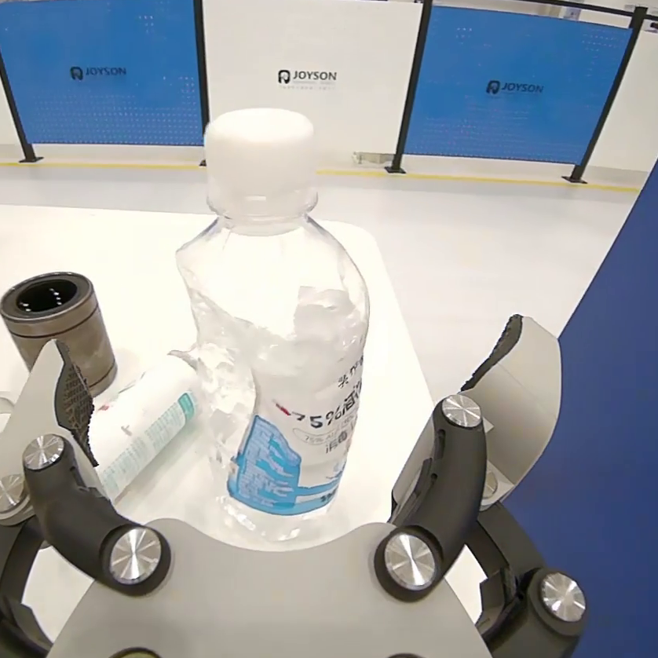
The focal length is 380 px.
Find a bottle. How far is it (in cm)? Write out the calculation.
Pixel: (129, 429)
Edge pixels: (114, 398), (165, 446)
Size in pixels = sqrt((165 - 114)^2 + (446 - 398)^2) = 70 px
True size ≈ 3.7 cm
Distance from the camera = focal length * true size / size in pixels = 380 * 3.7 / 70 = 20.1 cm
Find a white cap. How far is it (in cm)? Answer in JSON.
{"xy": [258, 153], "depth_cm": 9.7}
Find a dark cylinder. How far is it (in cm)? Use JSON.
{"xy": [67, 308], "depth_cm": 20.9}
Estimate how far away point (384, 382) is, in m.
0.261
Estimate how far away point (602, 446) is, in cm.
40.0
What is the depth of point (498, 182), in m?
2.654
